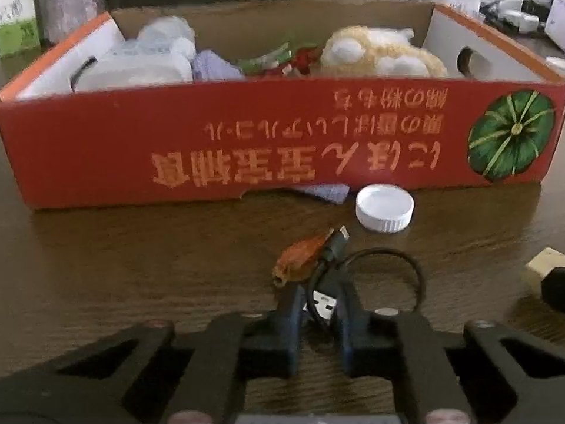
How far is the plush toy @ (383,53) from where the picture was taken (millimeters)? 317 mm
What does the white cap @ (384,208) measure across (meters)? 0.030 m
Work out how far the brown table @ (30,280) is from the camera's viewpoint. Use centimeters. 18.2 cm
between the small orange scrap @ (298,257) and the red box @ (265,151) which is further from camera the red box
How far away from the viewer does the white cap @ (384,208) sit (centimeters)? 22.7 cm
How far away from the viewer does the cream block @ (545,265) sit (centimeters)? 17.6 cm
